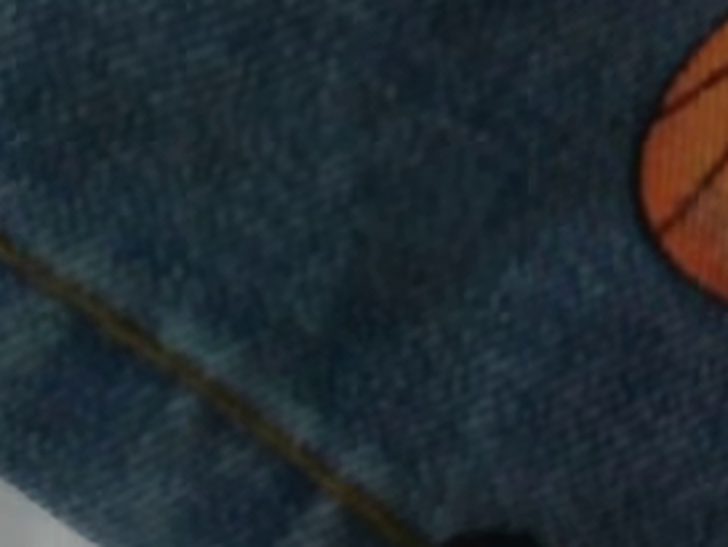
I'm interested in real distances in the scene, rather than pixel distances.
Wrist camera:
How far apart, point to point, are the spot at pixel (x=257, y=84) and the spot at pixel (x=62, y=388)?
~2.8 centimetres
Tell me the distance between the camera and the spot at pixel (x=156, y=9).
~11.6 centimetres
distance from the spot at pixel (x=654, y=369) to the spot at pixel (x=617, y=180)?
~1.6 centimetres
Measure the straight-line distance from the spot at pixel (x=156, y=9) to the spot at pixel (x=513, y=529).
~5.1 centimetres
Distance of the spot at pixel (x=617, y=180) from the lens?
~12.6 centimetres
Would you say the spot at pixel (x=334, y=73) lies more than 9 centimetres from where the camera is? (yes/no)
yes
